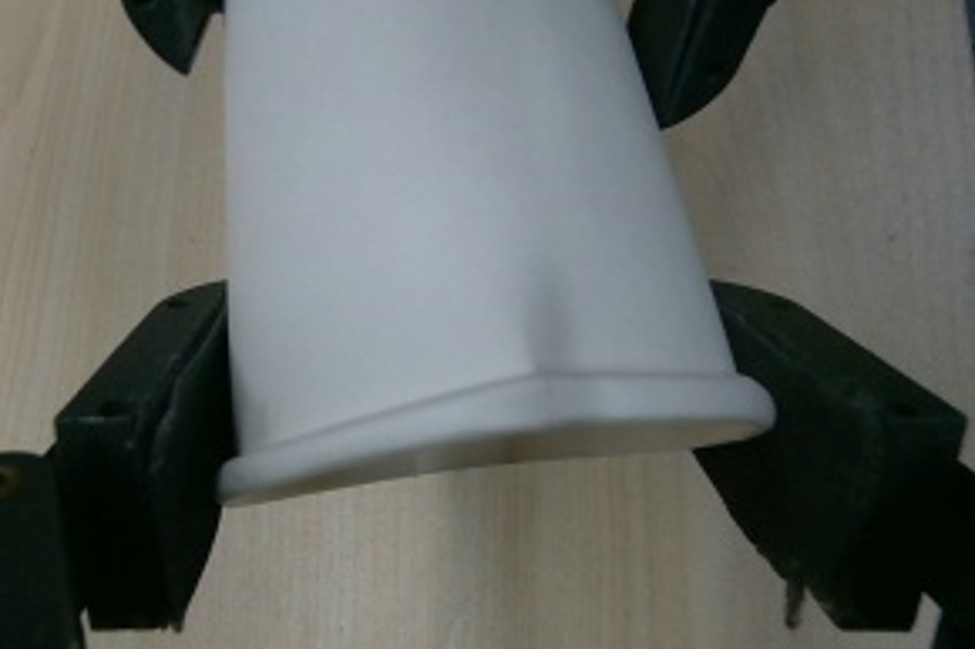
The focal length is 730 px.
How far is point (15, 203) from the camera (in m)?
0.20
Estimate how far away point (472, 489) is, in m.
0.16
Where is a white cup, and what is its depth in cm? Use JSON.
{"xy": [475, 324], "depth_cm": 6.1}
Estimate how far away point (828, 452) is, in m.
0.07
